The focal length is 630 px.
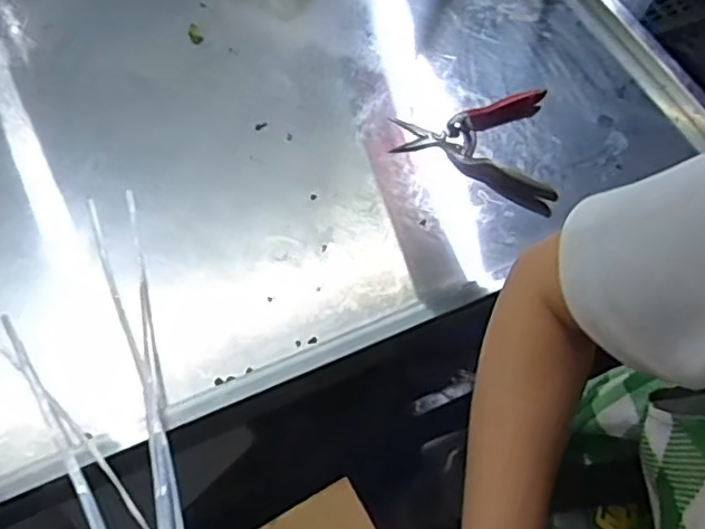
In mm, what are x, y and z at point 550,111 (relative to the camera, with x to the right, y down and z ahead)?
(213, -166, 704)

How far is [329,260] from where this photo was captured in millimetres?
587

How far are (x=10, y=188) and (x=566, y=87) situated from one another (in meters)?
0.592

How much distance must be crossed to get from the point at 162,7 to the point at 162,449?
51.3 centimetres

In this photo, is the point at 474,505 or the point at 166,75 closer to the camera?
the point at 474,505

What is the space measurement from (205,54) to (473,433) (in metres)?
0.527

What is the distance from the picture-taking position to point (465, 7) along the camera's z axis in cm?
77.5

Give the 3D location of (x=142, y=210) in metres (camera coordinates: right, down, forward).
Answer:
(-0.199, -0.051, 0.587)

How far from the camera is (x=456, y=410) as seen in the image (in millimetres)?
1203

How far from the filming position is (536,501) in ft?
1.130

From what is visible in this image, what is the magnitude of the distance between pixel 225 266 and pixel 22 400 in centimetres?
20.1

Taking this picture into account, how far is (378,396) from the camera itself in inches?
46.71

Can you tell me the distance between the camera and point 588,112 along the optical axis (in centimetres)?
71.1

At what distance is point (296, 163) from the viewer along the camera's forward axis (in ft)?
2.095

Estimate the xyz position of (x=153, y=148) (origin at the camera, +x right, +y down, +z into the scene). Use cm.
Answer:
(-20.2, -11.7, 62.9)

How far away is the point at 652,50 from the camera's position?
0.749 metres

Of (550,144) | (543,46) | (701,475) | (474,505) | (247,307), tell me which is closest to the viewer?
(701,475)

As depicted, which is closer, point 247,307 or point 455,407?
point 247,307

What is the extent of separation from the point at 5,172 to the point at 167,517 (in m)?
0.390

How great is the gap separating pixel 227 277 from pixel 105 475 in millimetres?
197

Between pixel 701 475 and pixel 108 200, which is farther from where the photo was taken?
pixel 108 200

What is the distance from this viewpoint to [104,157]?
0.613 metres

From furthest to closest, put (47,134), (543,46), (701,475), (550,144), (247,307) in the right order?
(543,46) → (550,144) → (47,134) → (247,307) → (701,475)
